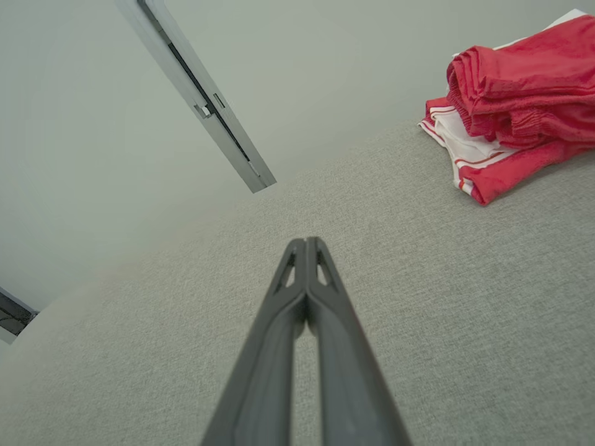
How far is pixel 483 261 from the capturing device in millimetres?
210

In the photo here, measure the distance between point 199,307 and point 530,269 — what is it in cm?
28.8

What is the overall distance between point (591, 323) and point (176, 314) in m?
0.339

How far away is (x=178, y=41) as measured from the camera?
628mm

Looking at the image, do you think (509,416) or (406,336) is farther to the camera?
(406,336)

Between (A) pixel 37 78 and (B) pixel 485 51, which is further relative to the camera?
(A) pixel 37 78

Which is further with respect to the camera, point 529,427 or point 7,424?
point 7,424

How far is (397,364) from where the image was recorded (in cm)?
19.0

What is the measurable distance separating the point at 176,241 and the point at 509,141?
0.461 metres

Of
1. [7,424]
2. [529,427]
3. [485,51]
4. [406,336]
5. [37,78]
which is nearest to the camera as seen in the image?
[529,427]

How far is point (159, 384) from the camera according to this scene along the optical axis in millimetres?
269

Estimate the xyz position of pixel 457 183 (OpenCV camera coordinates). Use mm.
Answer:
(133, -33, 255)

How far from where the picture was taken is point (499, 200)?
241mm

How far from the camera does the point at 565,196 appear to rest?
0.216 metres

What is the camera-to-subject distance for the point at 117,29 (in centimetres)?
60.7

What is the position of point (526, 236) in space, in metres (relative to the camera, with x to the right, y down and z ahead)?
(0.157, 0.009, 0.208)

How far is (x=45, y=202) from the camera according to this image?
0.833m

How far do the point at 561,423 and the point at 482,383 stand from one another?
1.41 inches

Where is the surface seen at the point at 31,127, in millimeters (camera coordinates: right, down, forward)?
(-642, -230, 714)

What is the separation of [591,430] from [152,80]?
0.812 m

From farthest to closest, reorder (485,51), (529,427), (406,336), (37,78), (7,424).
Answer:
(37,78)
(7,424)
(485,51)
(406,336)
(529,427)

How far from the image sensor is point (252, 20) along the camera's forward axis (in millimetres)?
606

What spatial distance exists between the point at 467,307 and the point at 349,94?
0.607 metres
